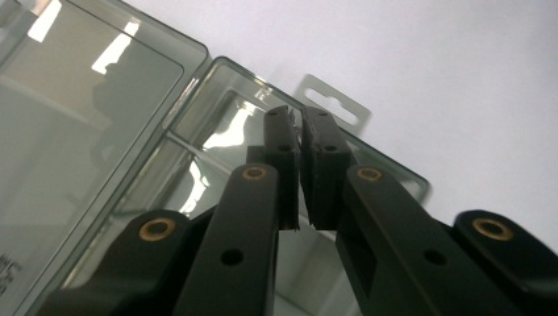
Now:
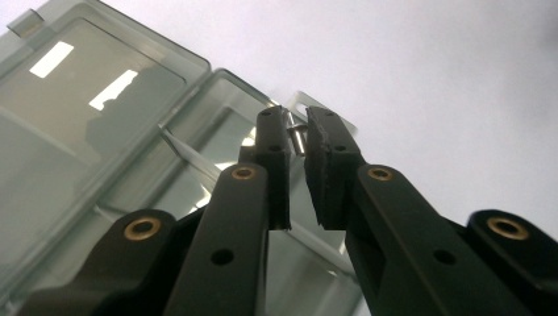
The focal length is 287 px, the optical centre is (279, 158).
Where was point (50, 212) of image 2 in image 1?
[71, 213]
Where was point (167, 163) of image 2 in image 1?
[175, 158]
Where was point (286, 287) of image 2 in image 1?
[302, 269]
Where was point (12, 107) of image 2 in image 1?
[12, 109]
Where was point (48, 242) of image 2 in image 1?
[75, 242]
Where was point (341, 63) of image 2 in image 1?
[351, 28]
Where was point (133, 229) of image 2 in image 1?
on the gripper
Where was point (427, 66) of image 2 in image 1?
[449, 22]
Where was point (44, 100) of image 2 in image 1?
[42, 99]
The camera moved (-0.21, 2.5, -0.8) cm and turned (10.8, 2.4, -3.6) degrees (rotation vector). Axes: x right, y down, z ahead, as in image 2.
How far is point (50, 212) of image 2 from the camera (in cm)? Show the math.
In image 1: (71, 213)
Lens distortion: small
Without the rotation = (71, 213) rotated by (-10.8, -2.4, 3.6) degrees = (35, 260)
Shift in y = 260 - 212 = 48 px
Pixels from centre = 260 - 158 = 102 px
Depth = (focal length · move down - pixels from centre · move ahead) / shift = (287 · 2.5 - 102 · (-0.8)) / 48 = (717.5 - (-81.6)) / 48 = 799.1 / 48 = 16.6 cm
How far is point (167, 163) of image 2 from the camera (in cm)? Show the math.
In image 1: (175, 158)
Lens distortion: small
Without the rotation = (175, 158) rotated by (-10.8, -2.4, 3.6) degrees = (158, 206)
Shift in y = 206 - 163 = 43 px
Pixels from centre = 206 - 158 = 48 px
Depth = (focal length · move down - pixels from centre · move ahead) / shift = (287 · 2.5 - 48 · (-0.8)) / 43 = (717.5 - (-38.4)) / 43 = 755.9 / 43 = 17.6 cm
